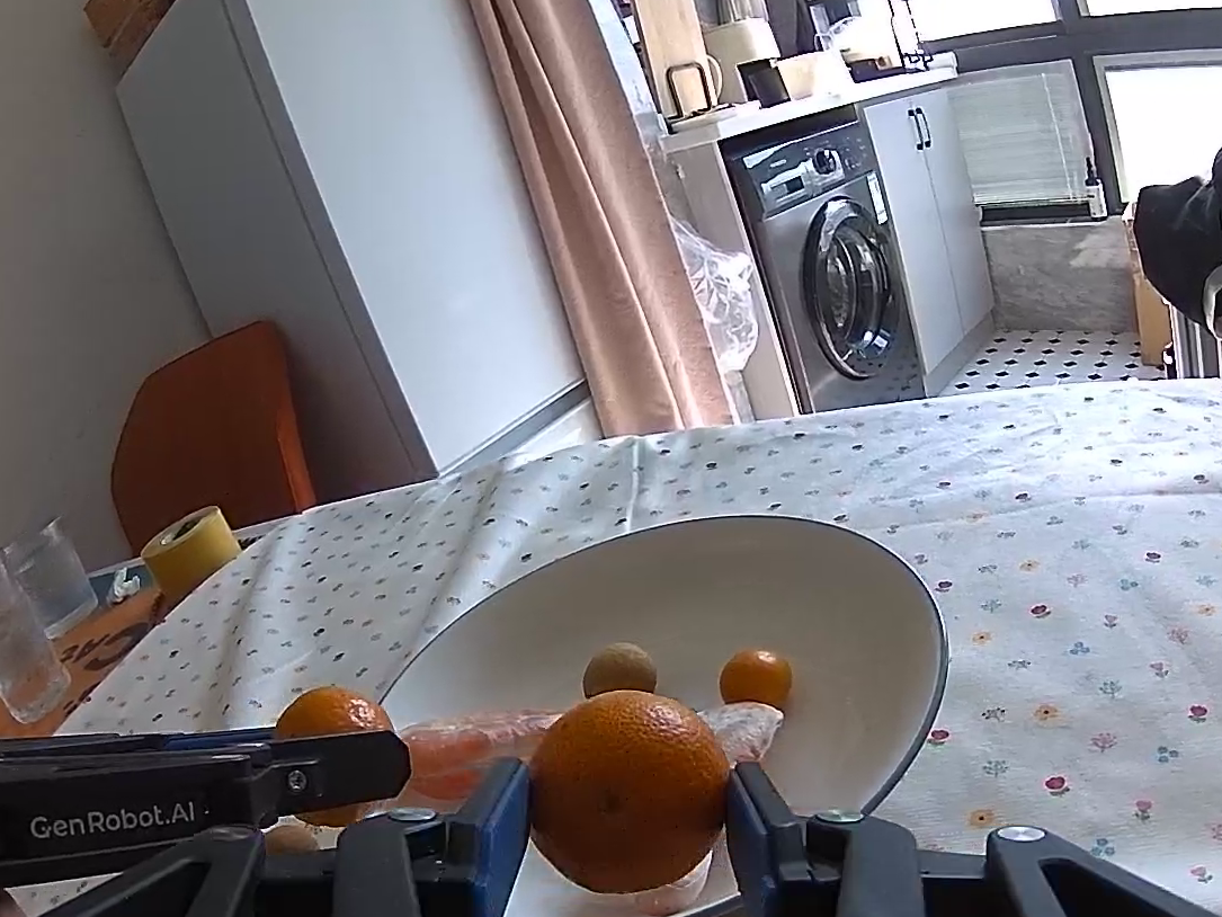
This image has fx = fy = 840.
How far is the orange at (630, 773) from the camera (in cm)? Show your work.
Actual span ≈ 3.1 cm
Endpoints: (630, 691), (630, 891)
Span in the image = 891 − 691 = 200 px
Depth = focal length × actual span / span in the image = 840 × 3.1 / 200 = 13.0 cm
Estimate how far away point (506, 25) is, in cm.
107.2
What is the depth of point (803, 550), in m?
0.317
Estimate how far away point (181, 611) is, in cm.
55.4
